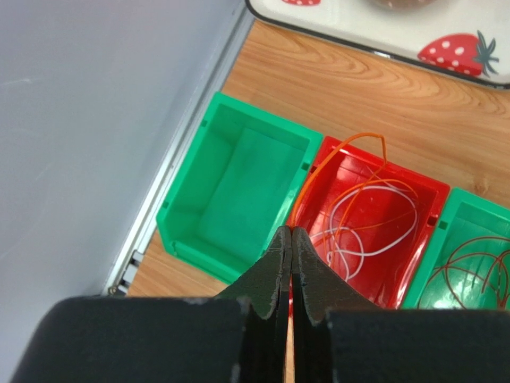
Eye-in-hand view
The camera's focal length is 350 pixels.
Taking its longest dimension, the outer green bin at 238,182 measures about 7.0 inches.
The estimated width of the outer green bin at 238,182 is 4.6 inches.
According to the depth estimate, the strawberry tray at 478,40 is 15.0 inches from the camera.
